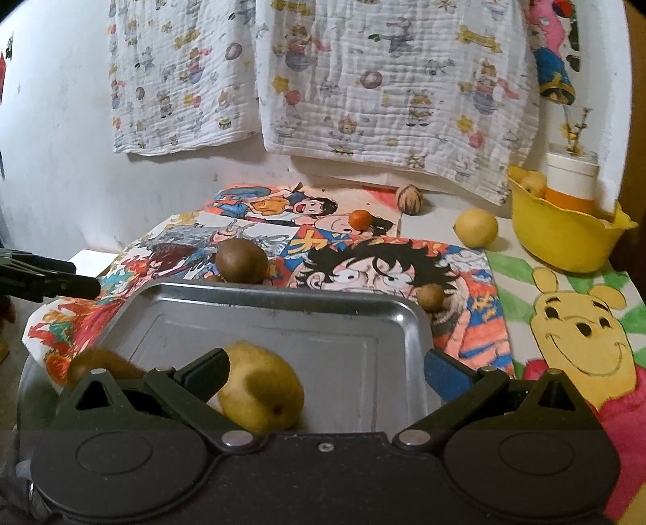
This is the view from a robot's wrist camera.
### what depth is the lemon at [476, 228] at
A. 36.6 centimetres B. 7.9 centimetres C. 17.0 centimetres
A

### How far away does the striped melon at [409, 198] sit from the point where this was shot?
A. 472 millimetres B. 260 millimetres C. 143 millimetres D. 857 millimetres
A

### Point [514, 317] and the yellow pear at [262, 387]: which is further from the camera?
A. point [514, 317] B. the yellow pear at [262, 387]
A

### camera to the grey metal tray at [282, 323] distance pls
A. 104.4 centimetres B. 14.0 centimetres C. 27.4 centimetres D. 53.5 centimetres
C

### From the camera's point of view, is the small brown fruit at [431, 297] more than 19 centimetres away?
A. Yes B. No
A

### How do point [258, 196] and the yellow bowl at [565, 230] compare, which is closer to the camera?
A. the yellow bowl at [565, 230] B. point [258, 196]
A

